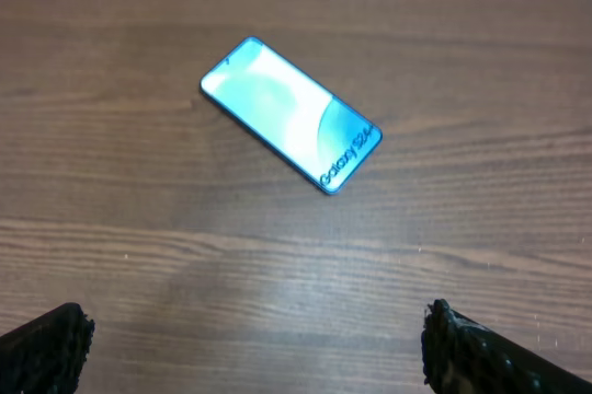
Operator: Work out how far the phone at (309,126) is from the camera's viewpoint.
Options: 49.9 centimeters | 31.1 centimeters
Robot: 31.1 centimeters
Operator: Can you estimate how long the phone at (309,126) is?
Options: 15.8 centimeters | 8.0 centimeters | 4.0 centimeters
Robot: 15.8 centimeters
